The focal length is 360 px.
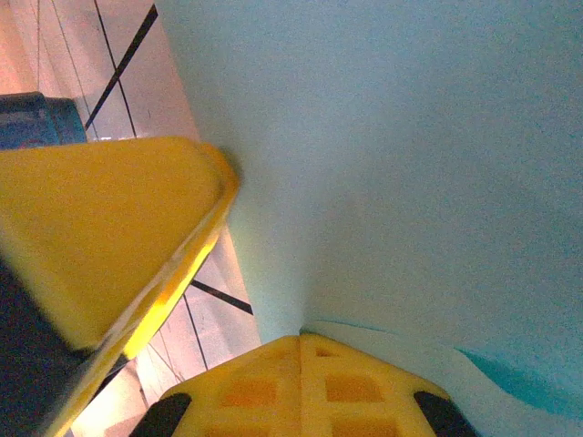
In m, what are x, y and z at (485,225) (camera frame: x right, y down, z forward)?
(0.026, 0.000, 0.049)

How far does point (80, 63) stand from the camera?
22.2 cm

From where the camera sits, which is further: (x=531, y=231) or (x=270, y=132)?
(x=270, y=132)

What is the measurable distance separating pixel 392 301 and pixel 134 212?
4.9cm

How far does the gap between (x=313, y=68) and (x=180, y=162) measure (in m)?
0.031

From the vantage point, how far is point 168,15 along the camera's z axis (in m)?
0.105

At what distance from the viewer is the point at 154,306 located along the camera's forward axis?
99mm

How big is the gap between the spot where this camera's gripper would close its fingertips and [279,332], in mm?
18

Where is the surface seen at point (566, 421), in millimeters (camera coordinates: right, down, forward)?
(37, 27, 48)

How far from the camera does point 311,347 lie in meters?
0.082

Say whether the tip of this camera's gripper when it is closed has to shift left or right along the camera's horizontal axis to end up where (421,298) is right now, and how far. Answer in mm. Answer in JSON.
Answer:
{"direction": "right", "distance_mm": 20}

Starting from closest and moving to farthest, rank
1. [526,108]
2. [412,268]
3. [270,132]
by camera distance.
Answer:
1. [526,108]
2. [412,268]
3. [270,132]

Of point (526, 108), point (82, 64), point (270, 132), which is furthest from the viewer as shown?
point (82, 64)

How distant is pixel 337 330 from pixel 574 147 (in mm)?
60

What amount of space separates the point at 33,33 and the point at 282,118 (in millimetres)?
406

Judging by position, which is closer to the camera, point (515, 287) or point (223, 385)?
point (515, 287)

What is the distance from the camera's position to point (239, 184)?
10.2cm

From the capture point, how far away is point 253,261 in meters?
0.109

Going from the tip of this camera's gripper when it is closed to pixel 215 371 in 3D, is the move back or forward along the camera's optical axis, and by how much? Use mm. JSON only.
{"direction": "back", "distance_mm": 21}

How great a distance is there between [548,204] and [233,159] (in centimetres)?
7.6

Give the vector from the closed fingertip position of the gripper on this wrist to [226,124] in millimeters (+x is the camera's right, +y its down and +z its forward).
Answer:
(-20, -61, 4)

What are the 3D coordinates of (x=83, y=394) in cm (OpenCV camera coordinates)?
(-3.9, 3.2, 6.6)

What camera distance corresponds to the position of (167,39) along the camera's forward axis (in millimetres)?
111

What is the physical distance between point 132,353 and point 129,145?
71 millimetres

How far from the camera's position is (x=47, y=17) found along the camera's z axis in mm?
264

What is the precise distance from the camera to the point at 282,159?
81 mm
